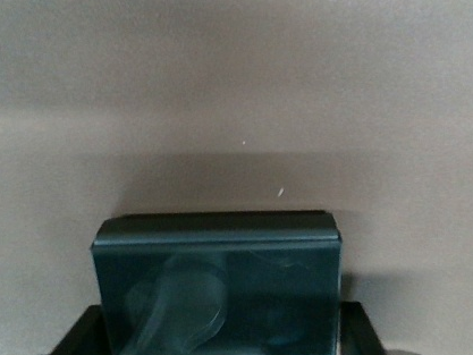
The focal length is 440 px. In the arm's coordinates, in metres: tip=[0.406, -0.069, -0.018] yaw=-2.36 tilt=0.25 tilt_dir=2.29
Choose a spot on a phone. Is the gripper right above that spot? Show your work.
Phone: at (218, 320)
Where the gripper would land: (225, 315)
Gap right in the picture ~ 0.001 m
Gap up in the picture ~ 0.022 m
Picture right, in the arm's axes = (cos(yaw), sin(yaw)) = (cos(-2.36), sin(-2.36)) = (-0.710, -0.704)
Picture up, in the arm's axes = (-sin(yaw), cos(yaw)) = (0.704, -0.710)
Move = gap right * picture right + gap up * picture up = 0.001 * (-0.710, -0.704) + 0.022 * (0.704, -0.710) = (0.015, -0.016) m
New position = tip + move = (0.406, -0.069) + (0.015, -0.016) = (0.421, -0.085) m
Length of the move = sqrt(0.015**2 + (-0.016)**2) = 0.022 m
Lined up (within 0.02 m)? 0.022 >= 0.02, so no
